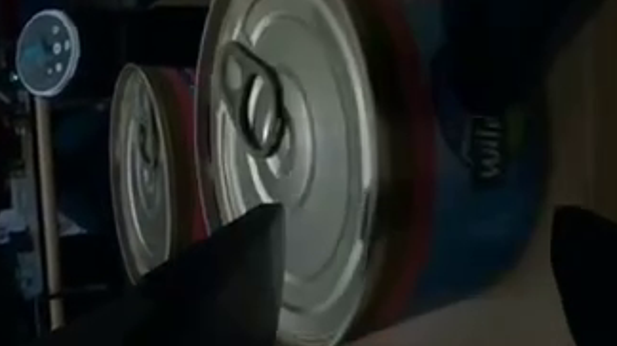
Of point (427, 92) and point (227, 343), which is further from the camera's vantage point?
point (427, 92)

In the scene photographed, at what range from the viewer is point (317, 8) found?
0.12m

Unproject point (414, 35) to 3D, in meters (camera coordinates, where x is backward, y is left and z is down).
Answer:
(-0.118, -0.021, -0.027)

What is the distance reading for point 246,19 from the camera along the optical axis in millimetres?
150

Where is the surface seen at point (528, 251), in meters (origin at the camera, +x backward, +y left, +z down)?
(-0.132, -0.048, 0.017)

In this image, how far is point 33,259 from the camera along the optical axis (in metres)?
2.64

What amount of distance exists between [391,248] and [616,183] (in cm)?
4.5

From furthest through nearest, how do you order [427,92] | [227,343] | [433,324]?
[433,324] → [427,92] → [227,343]

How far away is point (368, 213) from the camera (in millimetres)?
116

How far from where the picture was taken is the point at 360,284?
0.395 feet

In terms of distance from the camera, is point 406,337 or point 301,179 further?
point 406,337

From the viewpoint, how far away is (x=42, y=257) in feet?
8.02

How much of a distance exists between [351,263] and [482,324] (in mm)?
46

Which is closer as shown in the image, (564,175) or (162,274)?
(162,274)

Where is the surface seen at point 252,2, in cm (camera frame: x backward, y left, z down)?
(-14.6, 1.3, -4.1)

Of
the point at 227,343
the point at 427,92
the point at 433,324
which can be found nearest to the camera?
the point at 227,343

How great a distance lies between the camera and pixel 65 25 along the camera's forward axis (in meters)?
0.79

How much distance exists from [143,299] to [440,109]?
6.9 cm

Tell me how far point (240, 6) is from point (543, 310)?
0.327 ft

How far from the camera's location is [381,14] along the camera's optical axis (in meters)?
0.12

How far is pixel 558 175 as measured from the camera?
123 millimetres

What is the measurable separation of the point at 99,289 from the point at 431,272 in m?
2.65
